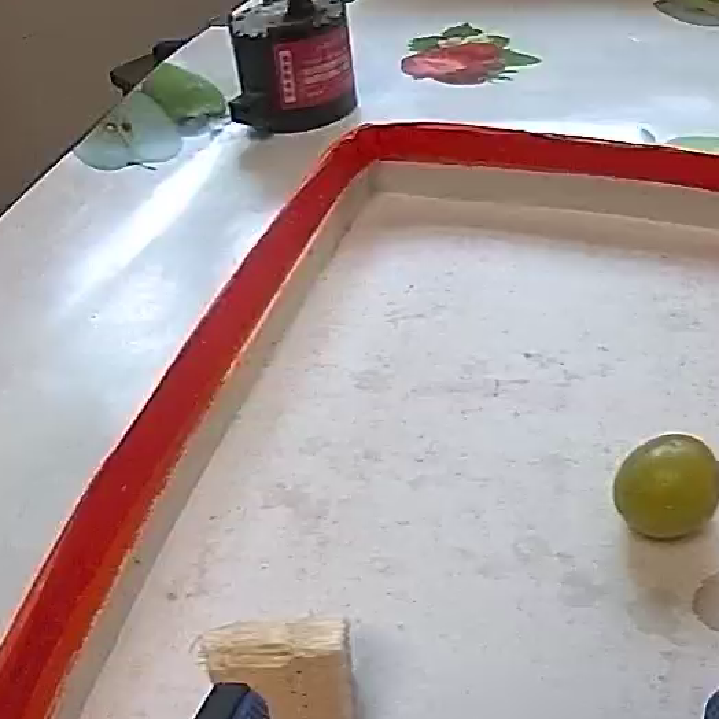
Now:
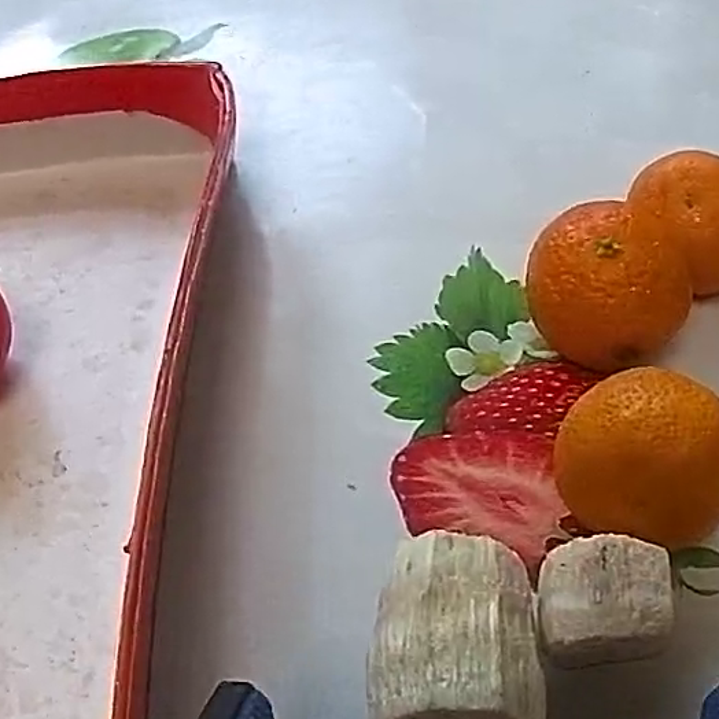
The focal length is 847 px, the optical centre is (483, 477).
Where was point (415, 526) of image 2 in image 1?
out of view
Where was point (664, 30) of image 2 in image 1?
out of view
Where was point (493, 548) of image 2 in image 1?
out of view
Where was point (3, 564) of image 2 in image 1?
out of view
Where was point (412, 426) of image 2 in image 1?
out of view
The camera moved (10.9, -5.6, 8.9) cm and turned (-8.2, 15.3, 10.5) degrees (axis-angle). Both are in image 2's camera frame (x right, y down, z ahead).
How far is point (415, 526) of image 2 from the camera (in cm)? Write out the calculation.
Same point in image 1: out of view, so can't triangulate
Estimated depth ~ 16.4 cm
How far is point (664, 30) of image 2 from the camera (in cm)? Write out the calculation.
Same point in image 1: out of view, so can't triangulate
Estimated depth ~ 27.8 cm
